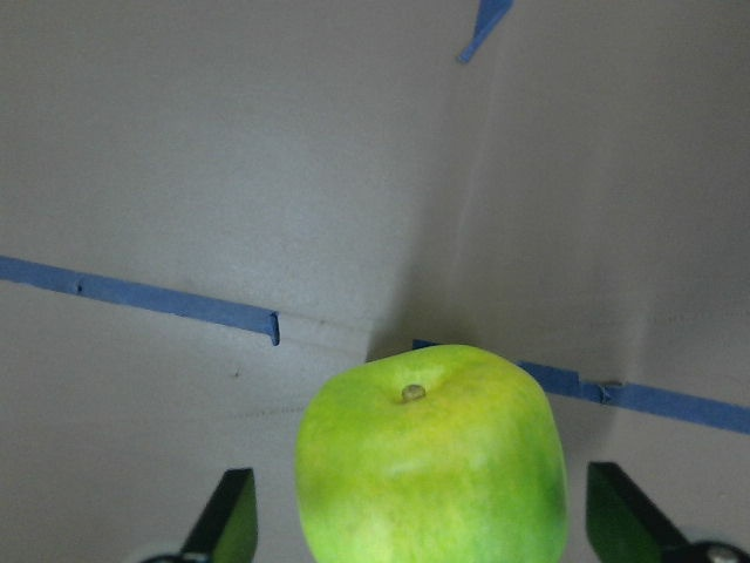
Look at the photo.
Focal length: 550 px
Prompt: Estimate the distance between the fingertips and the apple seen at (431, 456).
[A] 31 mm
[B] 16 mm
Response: [A] 31 mm

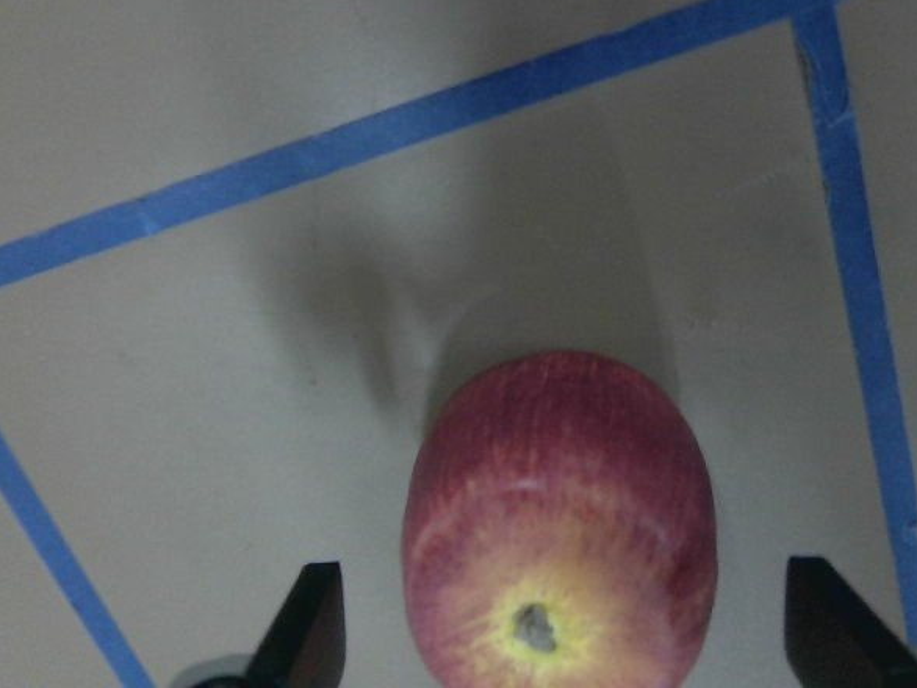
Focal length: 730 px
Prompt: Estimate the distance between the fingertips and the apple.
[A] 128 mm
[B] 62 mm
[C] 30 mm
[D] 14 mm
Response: [C] 30 mm

